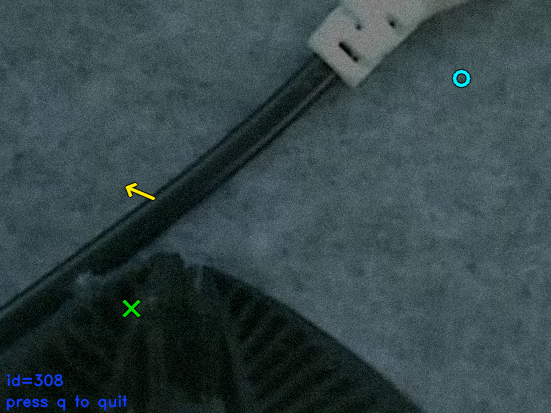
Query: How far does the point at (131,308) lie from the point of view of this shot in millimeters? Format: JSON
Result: {"value_mm": 114}
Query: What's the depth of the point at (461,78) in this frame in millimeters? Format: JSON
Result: {"value_mm": 131}
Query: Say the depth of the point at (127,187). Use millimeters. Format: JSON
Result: {"value_mm": 128}
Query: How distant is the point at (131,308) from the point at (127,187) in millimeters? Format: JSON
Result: {"value_mm": 23}
